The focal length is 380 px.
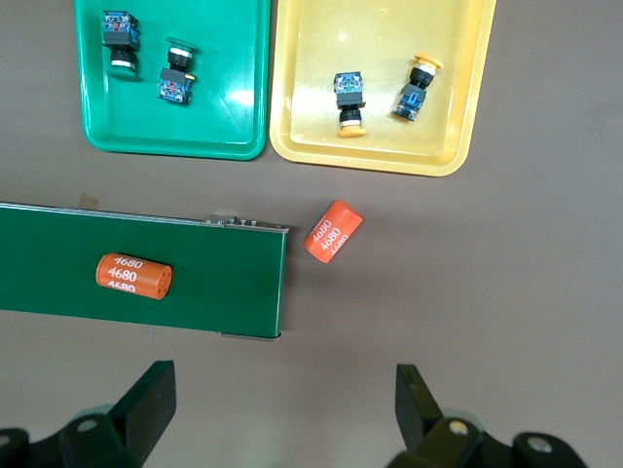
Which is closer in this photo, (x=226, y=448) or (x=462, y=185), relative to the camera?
(x=462, y=185)

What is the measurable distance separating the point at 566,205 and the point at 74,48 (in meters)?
0.722

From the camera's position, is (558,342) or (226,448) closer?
(558,342)

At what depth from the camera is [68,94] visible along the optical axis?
52.8 centimetres

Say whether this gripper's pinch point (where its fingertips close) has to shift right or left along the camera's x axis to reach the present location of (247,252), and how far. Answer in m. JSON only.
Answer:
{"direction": "left", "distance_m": 0.077}

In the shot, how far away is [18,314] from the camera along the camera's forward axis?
1.999 ft

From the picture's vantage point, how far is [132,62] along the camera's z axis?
500mm

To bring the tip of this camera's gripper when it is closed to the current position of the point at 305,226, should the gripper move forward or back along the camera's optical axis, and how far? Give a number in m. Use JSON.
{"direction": "forward", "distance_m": 0.393}

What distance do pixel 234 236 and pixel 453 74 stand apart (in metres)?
0.361

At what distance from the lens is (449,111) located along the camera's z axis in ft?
1.668

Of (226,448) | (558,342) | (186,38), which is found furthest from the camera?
(226,448)

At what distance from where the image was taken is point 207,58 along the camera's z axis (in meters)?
0.510

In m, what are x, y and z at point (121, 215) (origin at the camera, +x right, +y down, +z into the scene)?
(-0.259, -0.027, 0.502)

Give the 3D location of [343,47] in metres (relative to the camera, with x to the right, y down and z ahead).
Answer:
(0.039, -0.251, 0.499)

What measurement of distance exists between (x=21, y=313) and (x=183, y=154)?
39.1 cm

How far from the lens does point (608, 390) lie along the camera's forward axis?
1.948 ft

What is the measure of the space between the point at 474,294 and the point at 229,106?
1.483 ft

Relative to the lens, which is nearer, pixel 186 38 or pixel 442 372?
pixel 186 38

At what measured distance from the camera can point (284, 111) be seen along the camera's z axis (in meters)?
0.509

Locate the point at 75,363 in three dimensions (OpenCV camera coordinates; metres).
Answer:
(-0.400, 0.213, 0.625)

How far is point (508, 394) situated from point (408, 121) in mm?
461

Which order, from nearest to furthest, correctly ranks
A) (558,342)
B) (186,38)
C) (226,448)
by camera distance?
1. (186,38)
2. (558,342)
3. (226,448)

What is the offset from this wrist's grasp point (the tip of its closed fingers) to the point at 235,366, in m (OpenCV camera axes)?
(-0.118, 0.153, 0.450)

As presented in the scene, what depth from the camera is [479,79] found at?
477mm

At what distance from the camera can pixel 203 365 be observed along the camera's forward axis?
2.020 ft

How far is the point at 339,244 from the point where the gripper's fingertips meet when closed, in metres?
0.367

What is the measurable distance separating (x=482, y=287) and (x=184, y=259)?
433mm
